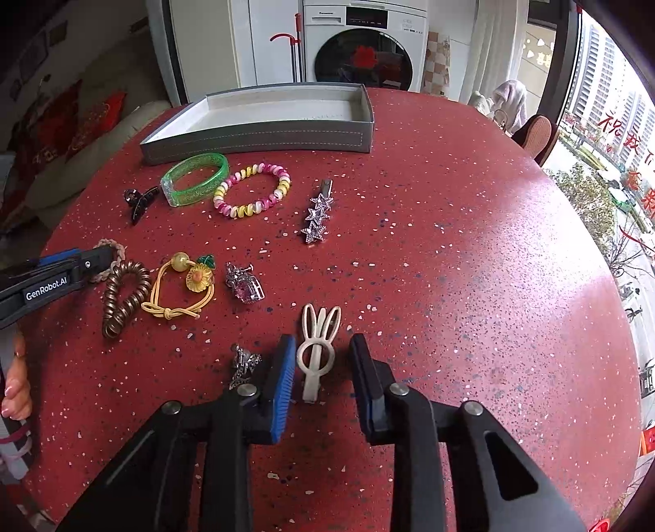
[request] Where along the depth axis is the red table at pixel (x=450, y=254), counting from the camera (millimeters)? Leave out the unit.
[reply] 162
